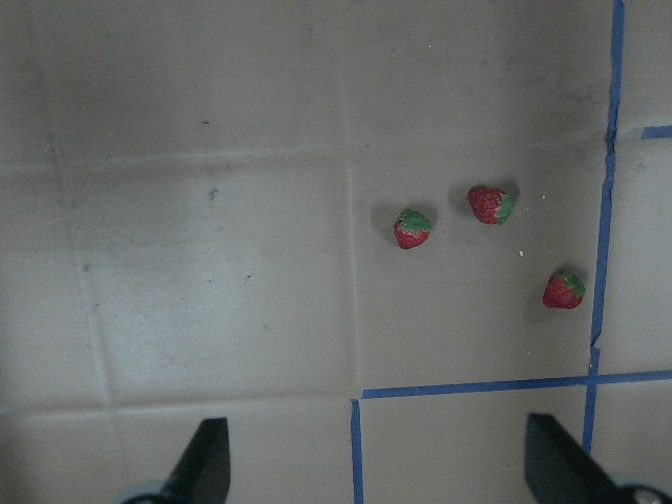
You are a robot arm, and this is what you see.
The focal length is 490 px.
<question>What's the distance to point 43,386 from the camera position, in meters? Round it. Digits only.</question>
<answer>0.48</answer>
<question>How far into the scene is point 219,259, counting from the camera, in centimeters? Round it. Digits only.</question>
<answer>45</answer>
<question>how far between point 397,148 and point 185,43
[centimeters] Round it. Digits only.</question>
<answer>20</answer>
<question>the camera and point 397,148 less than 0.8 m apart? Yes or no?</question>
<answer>Yes.</answer>
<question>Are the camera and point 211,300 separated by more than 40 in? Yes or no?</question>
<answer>No.</answer>
